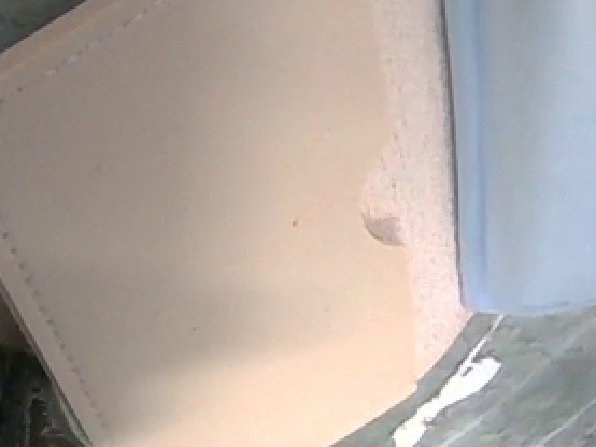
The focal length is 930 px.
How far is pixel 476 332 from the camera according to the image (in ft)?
0.681

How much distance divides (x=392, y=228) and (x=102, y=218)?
53mm

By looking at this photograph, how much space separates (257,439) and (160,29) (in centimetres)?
7.8

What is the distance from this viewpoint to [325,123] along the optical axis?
0.131 metres

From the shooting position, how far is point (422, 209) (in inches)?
6.15

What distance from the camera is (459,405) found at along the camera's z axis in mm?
221

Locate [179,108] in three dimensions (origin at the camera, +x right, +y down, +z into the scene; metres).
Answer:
(-0.015, -0.014, 0.114)

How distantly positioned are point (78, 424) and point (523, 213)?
0.079 metres

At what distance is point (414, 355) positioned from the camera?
17.3 centimetres

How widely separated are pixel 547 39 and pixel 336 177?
1.32 inches

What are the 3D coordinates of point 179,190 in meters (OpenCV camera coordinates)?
(-0.015, -0.004, 0.120)

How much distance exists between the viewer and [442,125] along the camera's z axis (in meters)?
0.151

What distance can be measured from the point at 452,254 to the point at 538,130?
0.093 ft

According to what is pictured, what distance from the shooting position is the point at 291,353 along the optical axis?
151mm

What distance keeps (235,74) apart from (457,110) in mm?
46

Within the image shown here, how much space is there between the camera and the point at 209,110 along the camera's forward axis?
117 millimetres

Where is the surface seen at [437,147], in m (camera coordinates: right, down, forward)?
(0.020, -0.012, 0.153)

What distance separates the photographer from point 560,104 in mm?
148
